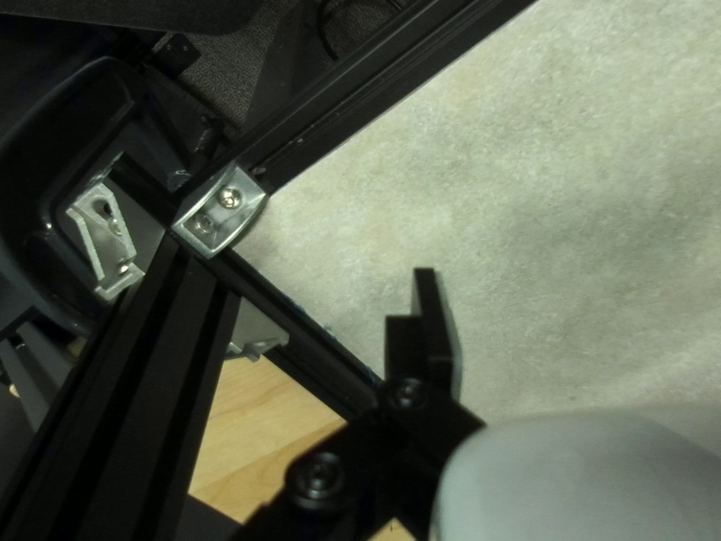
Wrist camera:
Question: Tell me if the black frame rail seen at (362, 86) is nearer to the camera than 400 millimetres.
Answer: Yes.

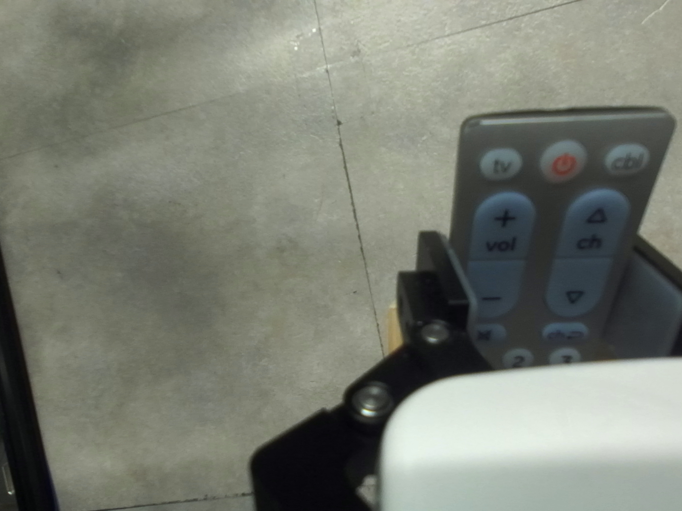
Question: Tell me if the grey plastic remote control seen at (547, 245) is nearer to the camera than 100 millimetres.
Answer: No.

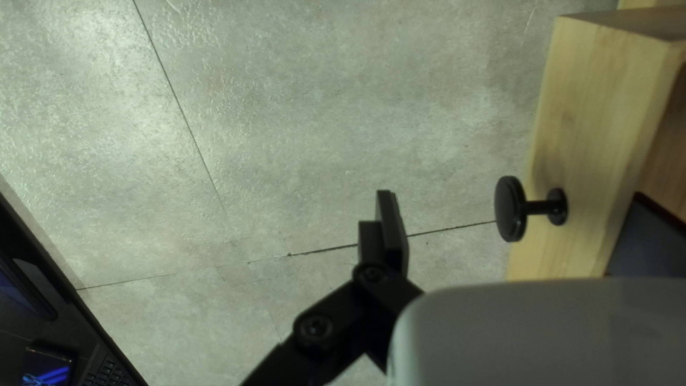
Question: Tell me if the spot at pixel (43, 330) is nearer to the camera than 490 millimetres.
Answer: No.

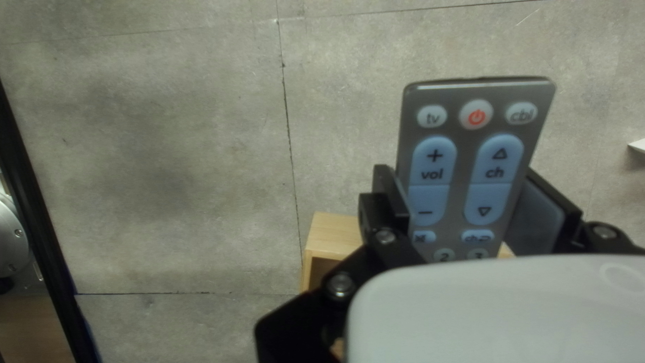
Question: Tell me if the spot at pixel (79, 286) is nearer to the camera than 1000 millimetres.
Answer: Yes.

